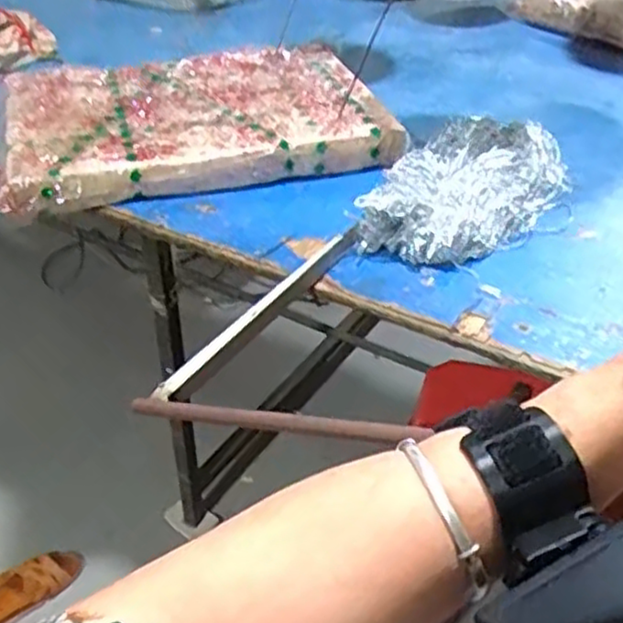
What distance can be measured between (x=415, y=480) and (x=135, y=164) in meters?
0.717

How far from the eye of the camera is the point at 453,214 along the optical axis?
81.6 cm

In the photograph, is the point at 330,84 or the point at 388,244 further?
the point at 330,84

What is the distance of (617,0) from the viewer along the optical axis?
4.595 ft

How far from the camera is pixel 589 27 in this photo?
1.410m

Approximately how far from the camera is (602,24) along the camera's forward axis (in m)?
1.391

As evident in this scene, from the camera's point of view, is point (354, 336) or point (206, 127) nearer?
point (206, 127)

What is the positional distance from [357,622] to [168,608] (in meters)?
0.065

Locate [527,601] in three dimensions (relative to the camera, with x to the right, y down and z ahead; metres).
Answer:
(0.074, 0.100, 0.252)

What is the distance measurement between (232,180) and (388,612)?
752 mm

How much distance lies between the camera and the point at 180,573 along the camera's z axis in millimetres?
257

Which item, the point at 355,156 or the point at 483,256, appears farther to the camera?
the point at 355,156

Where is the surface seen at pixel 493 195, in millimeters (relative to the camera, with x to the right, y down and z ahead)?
(213, -136, 871)

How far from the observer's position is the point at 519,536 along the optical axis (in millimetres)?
269

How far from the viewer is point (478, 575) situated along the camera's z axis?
26.7 cm

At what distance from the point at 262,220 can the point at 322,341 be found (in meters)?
0.814

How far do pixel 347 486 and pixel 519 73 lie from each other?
3.914 ft

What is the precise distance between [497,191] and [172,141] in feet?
1.342

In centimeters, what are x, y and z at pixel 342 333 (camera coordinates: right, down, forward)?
(7.1, 5.2, 171.0)

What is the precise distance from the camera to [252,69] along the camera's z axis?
1.123 m

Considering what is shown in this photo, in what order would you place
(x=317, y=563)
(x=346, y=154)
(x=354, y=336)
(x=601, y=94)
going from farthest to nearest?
1. (x=354, y=336)
2. (x=601, y=94)
3. (x=346, y=154)
4. (x=317, y=563)

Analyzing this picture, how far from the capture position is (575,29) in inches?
56.08

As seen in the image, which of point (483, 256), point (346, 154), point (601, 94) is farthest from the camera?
point (601, 94)
